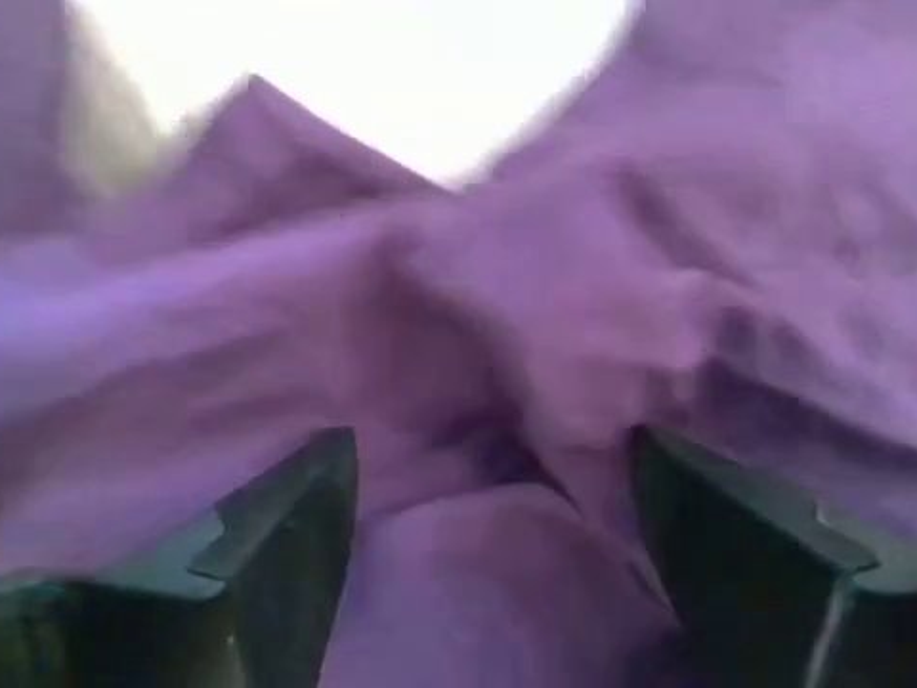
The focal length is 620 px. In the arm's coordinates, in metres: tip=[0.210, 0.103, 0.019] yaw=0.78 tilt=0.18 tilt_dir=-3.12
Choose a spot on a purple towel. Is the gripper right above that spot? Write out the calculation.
Purple towel: at (585, 323)
Where the gripper would land: (504, 431)
Gap right in the image: about 0.014 m
Gap up in the image: about 0.021 m
Image right, in the arm's axes = (cos(yaw), sin(yaw)) = (cos(0.78), sin(0.78)) = (0.711, 0.703)
Image up, in the arm's axes = (-sin(yaw), cos(yaw)) = (-0.703, 0.711)
Move = gap right * image right + gap up * image up = 0.014 * (0.711, 0.703) + 0.021 * (-0.703, 0.711) = (-0.005, 0.025) m
Goal = tip + move = (0.210, 0.103) + (-0.005, 0.025) = (0.205, 0.128) m
Distance to move = sqrt((-0.005)^2 + 0.025^2) = 0.025 m
Lined up (within 0.02 m)? 0.025 >= 0.02, so no
